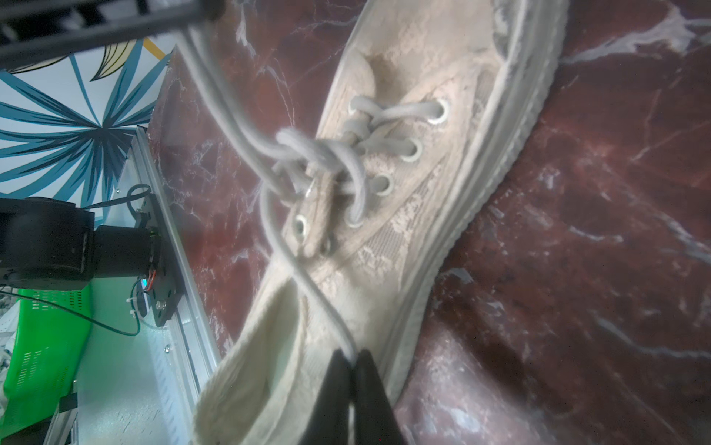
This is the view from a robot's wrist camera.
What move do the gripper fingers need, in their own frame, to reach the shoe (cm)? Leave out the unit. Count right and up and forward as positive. (+3.5, +9.0, +4.6)
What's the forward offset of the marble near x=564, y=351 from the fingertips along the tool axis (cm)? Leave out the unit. 0.7
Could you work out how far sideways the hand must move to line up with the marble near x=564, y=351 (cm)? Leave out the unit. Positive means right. +8.7
